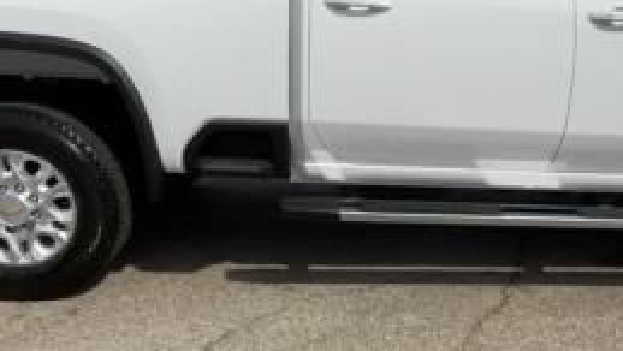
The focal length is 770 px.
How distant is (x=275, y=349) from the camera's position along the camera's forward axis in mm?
3023

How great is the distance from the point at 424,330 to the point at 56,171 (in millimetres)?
1636

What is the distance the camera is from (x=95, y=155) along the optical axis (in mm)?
3274

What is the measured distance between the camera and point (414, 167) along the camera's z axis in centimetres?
327

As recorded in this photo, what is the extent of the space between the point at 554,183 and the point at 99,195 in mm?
1899

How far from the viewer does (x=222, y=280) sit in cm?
368

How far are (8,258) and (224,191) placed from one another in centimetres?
182

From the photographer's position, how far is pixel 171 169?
10.9 feet

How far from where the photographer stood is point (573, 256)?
3.84 meters

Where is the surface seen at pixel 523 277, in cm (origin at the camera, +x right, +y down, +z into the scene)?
(101, 48, 361)

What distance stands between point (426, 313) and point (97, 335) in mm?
1318

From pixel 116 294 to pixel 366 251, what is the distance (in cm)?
120

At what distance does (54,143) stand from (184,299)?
0.86 metres

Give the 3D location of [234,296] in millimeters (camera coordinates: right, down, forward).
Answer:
(-321, 524, 3489)

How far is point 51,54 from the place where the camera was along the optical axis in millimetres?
3145

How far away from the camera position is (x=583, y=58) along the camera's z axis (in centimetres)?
299

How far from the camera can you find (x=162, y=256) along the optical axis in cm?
398

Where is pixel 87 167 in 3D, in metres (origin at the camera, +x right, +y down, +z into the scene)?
(-0.89, -0.04, 3.27)
